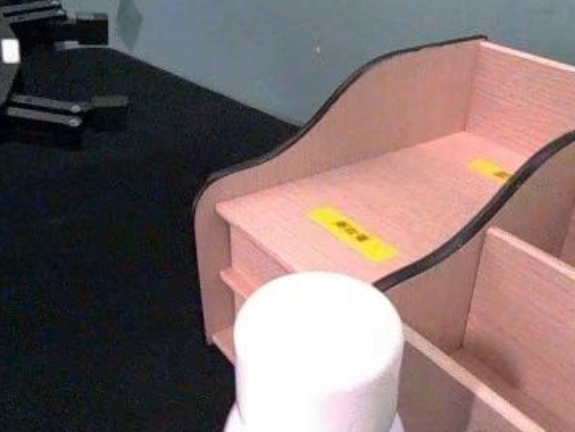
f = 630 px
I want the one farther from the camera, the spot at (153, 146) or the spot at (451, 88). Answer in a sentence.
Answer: I'd go with the spot at (153, 146).
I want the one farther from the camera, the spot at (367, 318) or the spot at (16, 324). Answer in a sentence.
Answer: I'd go with the spot at (16, 324).
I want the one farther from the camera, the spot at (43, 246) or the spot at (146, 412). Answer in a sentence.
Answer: I'd go with the spot at (43, 246).
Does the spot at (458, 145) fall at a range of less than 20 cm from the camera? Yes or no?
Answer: No.
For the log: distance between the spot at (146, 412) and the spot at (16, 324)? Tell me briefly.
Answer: Approximately 10.7 cm.
